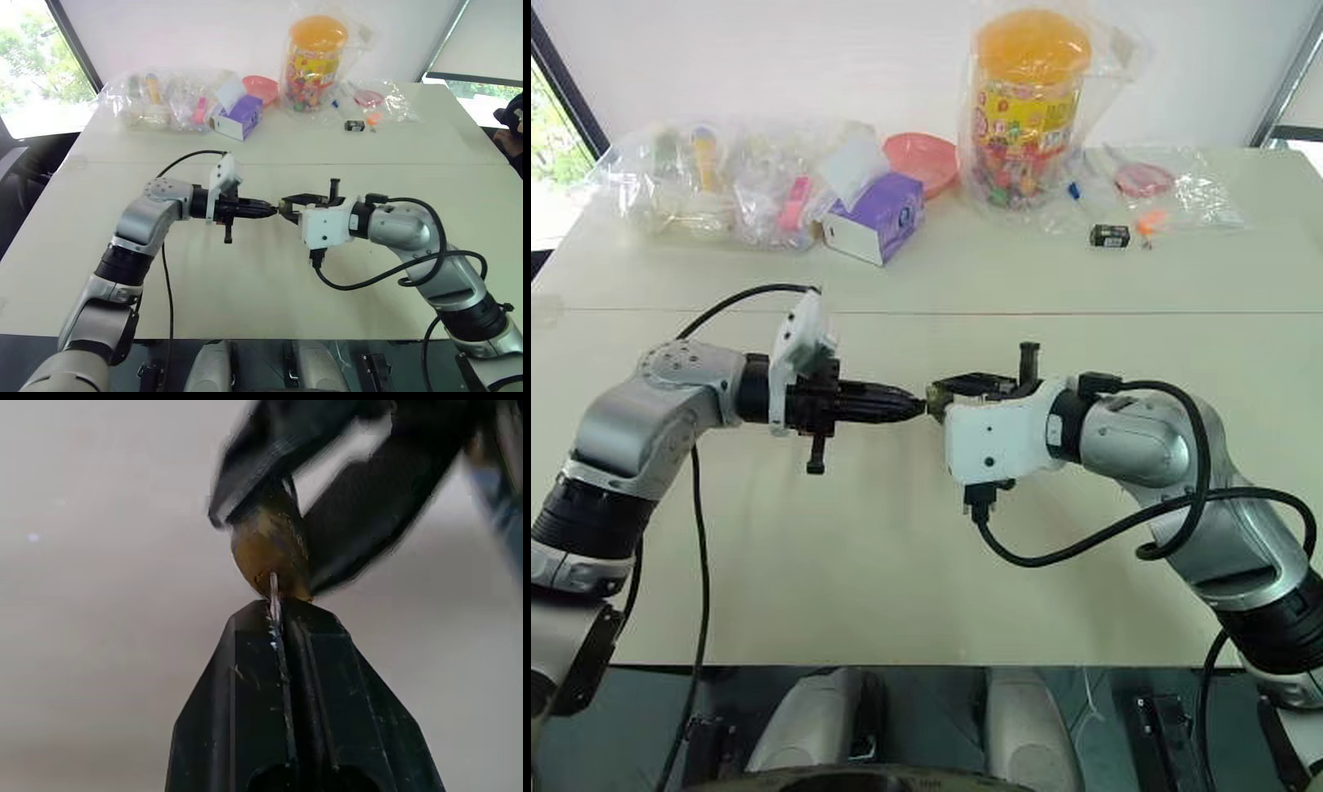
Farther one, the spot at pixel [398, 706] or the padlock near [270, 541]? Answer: the padlock near [270, 541]
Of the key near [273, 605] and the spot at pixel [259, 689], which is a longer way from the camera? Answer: the key near [273, 605]
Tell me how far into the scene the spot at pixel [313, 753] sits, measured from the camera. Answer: about 6.3 cm
